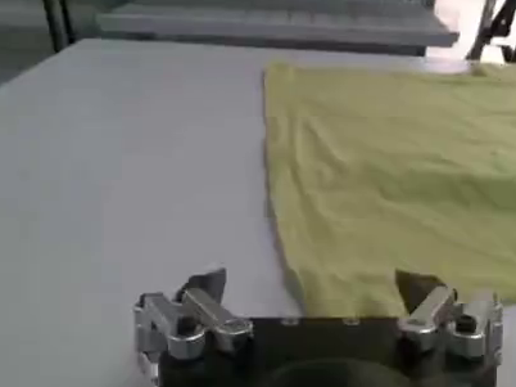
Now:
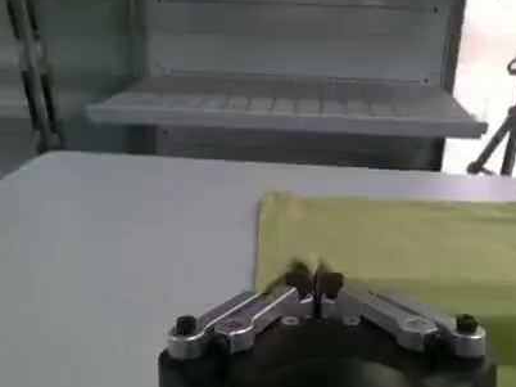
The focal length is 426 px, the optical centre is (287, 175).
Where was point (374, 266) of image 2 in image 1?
[349, 103]
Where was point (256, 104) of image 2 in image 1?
[252, 16]
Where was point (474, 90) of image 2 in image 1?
[454, 8]
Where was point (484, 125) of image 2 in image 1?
[456, 34]
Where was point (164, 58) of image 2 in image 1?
out of view
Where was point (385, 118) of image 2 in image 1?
[369, 28]
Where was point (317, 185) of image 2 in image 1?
[309, 61]
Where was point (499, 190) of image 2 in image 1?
[451, 67]
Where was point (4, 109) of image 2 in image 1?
[20, 18]
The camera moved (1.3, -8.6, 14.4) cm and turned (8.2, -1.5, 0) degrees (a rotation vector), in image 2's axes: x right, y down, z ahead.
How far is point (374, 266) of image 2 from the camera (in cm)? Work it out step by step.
Match in image 1: (349, 103)
Lens distortion: small
With the camera's turn undone = (349, 103) rotated by (-8.2, 1.5, 0) degrees = (360, 164)
Disparity in y = 164 - 266 = -102 px
Pixels from centre = 164 - 175 = -11 px
Depth = (focal length * move down - pixels from centre * move ahead) / disparity = (426 * (-8.6) - (-11) * 14.4) / (-102) = (-3663.6 - (-158.4)) / (-102) = -3505.2 / (-102) = 34.4 cm
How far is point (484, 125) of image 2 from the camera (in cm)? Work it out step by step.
Match in image 1: (456, 34)
Lens distortion: small
With the camera's turn undone = (456, 34) rotated by (-8.2, 1.5, 0) degrees = (463, 98)
Disparity in y = 98 - 125 = -27 px
Pixels from centre = 98 - 175 = -77 px
Depth = (focal length * move down - pixels from centre * move ahead) / disparity = (426 * (-8.6) - (-77) * 14.4) / (-27) = (-3663.6 - (-1108.8)) / (-27) = -2554.8 / (-27) = 94.6 cm
